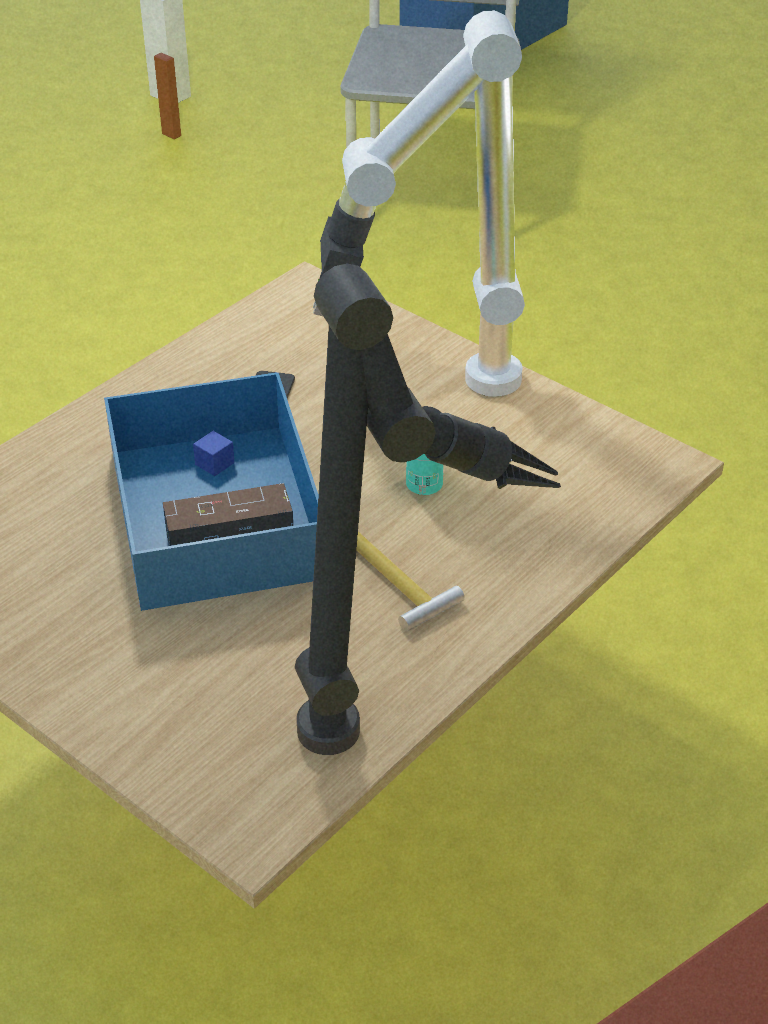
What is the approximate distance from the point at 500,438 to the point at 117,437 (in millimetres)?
940

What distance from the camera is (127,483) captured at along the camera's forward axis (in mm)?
2616

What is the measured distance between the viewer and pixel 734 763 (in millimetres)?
2930

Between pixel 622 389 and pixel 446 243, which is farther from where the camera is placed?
pixel 446 243

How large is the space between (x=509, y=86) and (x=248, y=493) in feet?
2.519

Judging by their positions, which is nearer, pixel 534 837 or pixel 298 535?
pixel 298 535

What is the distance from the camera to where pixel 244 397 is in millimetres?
2668

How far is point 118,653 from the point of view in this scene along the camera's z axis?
232.4 cm

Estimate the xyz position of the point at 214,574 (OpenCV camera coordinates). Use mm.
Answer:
(-262, 97, 2379)

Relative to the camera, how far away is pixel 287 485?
2.612 meters

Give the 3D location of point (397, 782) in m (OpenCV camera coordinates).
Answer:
(0.025, 0.509, 2.897)

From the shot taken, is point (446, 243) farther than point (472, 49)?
Yes

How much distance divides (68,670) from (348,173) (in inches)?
35.41

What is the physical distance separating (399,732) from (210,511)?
0.500m

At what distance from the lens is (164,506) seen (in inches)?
96.96

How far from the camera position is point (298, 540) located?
2.376 m

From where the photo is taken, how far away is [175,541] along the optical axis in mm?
2434

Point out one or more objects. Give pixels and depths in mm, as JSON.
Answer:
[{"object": "hammer", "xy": [409, 588], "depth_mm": 2395}]
